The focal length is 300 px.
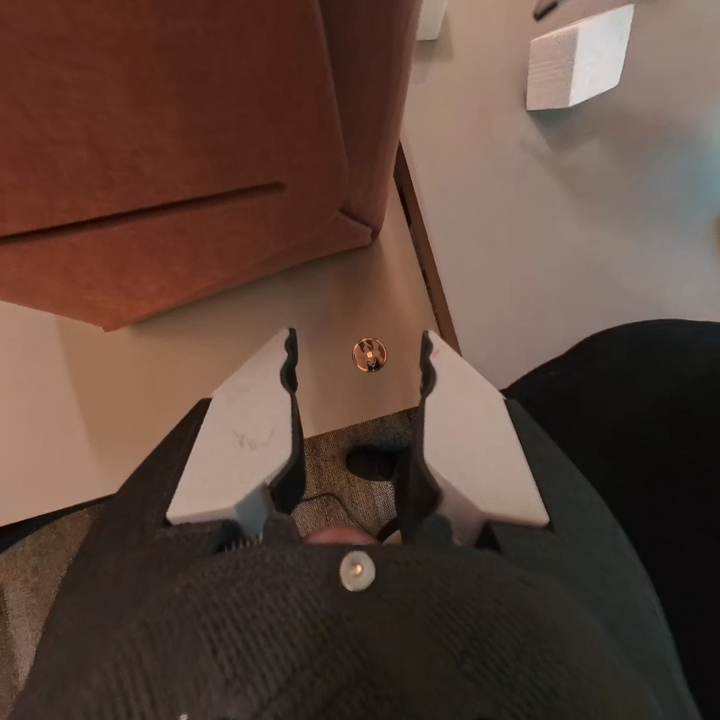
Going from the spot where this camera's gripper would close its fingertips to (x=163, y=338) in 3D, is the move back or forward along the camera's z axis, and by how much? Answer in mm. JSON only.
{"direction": "forward", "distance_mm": 153}

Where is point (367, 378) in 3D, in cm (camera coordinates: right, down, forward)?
(0.7, 1.8, 30.7)

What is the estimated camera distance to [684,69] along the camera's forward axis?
0.974 feet

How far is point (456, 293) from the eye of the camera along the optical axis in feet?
0.907

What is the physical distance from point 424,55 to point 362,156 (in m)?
0.223

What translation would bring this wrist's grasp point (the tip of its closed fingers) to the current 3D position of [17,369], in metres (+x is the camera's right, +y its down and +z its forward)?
(-0.335, 0.024, 0.144)

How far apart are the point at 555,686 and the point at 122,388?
370 millimetres

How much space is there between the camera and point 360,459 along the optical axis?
100.4cm

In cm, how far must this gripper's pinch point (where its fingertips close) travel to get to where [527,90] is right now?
31.1

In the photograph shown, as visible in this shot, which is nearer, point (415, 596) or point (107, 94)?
point (415, 596)

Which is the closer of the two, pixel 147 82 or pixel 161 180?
pixel 147 82

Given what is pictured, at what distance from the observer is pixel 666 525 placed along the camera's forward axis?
0.144m

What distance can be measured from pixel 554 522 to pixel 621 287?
1.039 ft

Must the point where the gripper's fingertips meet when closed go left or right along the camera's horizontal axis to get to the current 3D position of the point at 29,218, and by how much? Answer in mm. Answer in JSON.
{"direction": "left", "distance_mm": 131}

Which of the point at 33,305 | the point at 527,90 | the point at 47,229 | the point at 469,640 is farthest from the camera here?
the point at 527,90

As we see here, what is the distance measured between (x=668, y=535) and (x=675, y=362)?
126 mm

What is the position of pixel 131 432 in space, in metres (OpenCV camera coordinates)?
(-0.225, 0.072, 0.298)

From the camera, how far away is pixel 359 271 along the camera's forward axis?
314 millimetres

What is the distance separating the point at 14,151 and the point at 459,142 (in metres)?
0.312

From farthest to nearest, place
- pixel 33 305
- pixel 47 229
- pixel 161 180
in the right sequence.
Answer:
pixel 33 305, pixel 47 229, pixel 161 180

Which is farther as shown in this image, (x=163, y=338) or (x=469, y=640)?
(x=163, y=338)

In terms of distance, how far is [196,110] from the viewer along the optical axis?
89 mm

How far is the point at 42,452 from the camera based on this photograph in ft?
0.962

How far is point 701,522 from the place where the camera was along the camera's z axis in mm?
136

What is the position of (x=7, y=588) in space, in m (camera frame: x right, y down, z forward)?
(-1.148, 0.745, 0.983)

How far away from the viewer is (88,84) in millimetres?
78

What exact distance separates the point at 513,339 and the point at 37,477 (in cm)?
47.1
